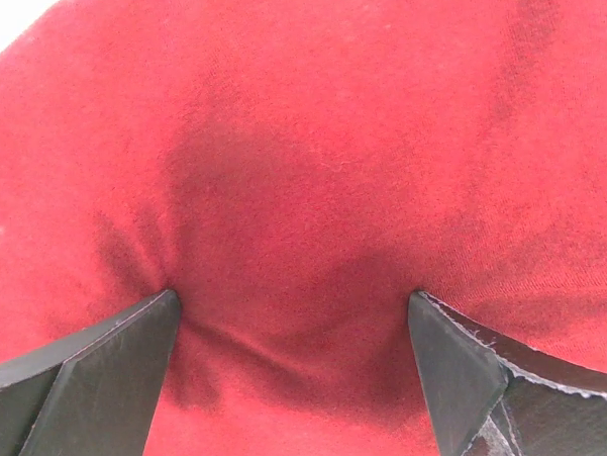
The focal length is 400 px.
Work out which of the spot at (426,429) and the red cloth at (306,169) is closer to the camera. The closer one is the red cloth at (306,169).
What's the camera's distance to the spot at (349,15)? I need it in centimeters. That's 12.3 centimeters.
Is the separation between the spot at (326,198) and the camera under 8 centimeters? no
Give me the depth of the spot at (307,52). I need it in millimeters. 126 millimeters, roughly.
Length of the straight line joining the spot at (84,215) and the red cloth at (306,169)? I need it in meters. approx 0.081 meters
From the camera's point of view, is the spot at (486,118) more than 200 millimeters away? no
